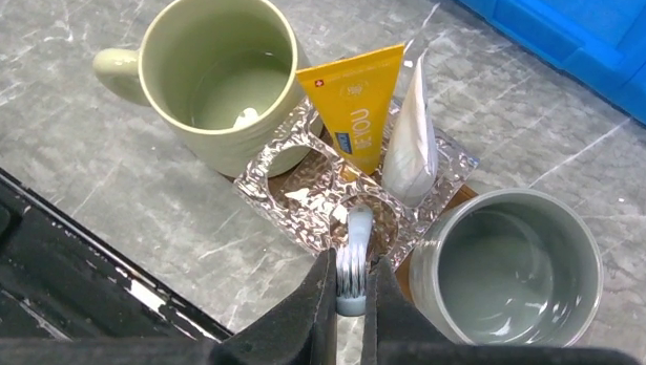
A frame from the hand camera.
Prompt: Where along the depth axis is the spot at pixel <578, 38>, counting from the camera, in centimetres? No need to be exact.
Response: 31 cm.

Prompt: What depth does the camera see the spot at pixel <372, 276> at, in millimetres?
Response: 122 mm.

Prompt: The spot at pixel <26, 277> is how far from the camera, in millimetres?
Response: 371 mm.

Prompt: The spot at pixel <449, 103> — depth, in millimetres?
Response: 366 mm.

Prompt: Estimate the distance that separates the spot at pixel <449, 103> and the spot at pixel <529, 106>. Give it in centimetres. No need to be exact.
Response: 7 cm.

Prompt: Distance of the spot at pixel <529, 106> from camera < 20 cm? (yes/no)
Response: No.

